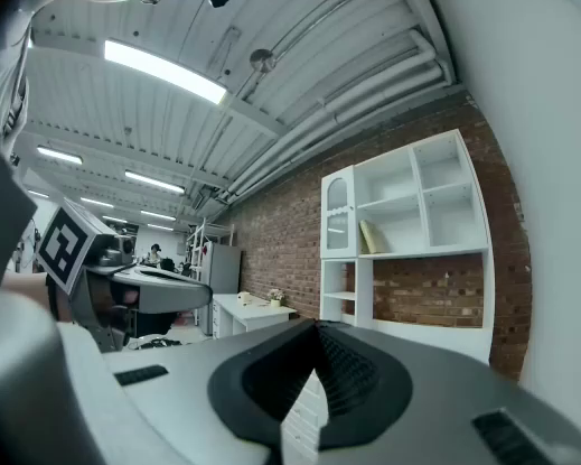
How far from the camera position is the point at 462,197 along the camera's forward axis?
64.1 cm

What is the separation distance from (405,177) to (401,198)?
319 millimetres

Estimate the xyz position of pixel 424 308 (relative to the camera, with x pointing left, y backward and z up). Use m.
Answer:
(-0.844, -0.815, -0.494)

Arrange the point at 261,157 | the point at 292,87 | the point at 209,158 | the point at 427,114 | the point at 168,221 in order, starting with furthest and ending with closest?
the point at 168,221
the point at 209,158
the point at 261,157
the point at 292,87
the point at 427,114

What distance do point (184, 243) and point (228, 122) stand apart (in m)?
4.855

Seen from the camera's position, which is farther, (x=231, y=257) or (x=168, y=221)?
(x=168, y=221)

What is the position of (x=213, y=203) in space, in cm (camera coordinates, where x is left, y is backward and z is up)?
(187.1, -394.7, 69.7)

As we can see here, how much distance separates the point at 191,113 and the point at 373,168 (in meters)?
2.255

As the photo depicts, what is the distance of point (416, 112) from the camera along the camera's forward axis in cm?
101.7

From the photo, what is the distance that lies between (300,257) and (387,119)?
65.02 inches

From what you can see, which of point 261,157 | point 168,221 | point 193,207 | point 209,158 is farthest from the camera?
point 168,221

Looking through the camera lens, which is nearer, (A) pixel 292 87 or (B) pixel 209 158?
(A) pixel 292 87

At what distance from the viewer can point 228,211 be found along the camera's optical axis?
4148 mm

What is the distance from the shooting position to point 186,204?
15.126ft

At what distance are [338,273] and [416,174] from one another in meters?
0.889

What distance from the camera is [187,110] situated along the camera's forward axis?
1.719 metres

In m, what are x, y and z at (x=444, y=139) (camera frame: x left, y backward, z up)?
(-0.836, -0.634, 0.532)

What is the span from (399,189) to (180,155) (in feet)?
10.882

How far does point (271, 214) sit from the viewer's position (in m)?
2.461

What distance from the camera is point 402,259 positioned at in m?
0.999

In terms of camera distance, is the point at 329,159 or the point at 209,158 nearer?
the point at 329,159

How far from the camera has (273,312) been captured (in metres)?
1.604

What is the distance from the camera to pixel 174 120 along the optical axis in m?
1.858
